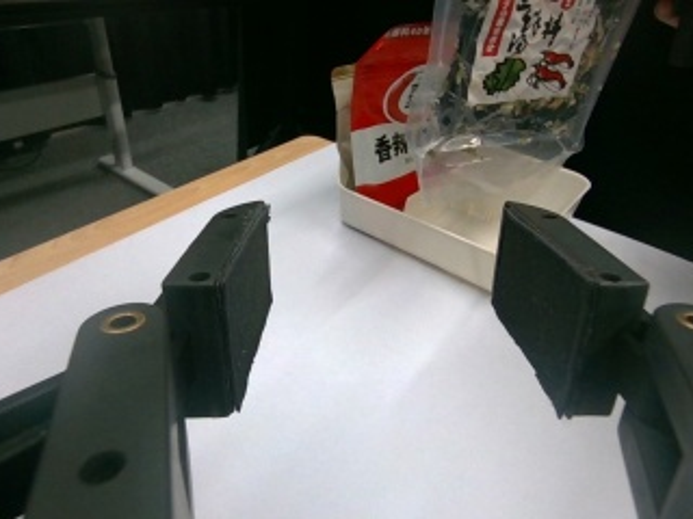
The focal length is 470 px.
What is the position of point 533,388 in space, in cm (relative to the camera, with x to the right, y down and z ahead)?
(14.8, 10.2, 36.8)

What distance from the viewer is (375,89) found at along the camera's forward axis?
0.431m

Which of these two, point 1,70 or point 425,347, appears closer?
point 425,347

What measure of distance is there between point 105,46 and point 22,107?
330 mm

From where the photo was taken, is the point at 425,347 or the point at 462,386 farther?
the point at 425,347

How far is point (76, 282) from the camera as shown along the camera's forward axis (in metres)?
0.416

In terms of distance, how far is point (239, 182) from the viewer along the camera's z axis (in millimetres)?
607

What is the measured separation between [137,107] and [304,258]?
7.533 feet

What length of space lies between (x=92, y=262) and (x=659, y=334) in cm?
46.5

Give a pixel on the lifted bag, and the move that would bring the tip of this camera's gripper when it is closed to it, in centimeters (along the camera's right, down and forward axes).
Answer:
(514, 74), offset (11.6, -13.0, 23.2)

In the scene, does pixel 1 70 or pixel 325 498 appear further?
pixel 1 70

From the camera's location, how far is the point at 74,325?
0.374 metres

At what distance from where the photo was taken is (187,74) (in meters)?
2.513

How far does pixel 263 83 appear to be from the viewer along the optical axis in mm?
1503

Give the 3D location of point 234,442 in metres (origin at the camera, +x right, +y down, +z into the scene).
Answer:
(-0.072, 0.119, 0.306)

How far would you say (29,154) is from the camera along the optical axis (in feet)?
6.478

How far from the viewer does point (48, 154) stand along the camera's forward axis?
199.4cm

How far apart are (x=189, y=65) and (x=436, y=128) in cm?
252.4
